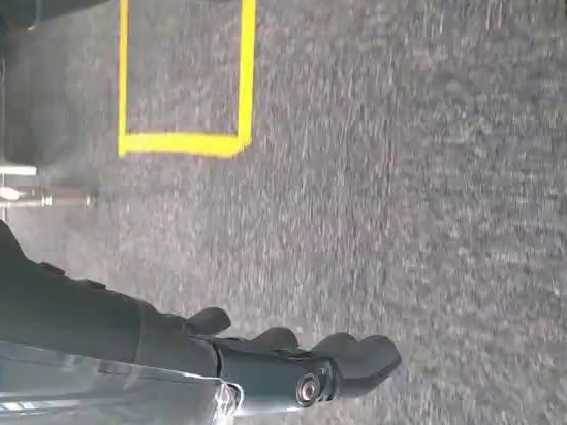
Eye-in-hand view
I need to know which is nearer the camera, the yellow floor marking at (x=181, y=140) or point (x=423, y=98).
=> Point (x=423, y=98) is the nearer one.
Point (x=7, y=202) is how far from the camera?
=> Point (x=7, y=202) sits about 144.3 cm away.
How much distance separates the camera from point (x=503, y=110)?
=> Close to 54.3 cm.
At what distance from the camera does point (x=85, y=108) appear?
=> It's roughly 138.7 cm from the lens.
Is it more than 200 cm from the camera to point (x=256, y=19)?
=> no
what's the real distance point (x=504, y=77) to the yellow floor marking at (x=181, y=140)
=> About 70.9 cm.
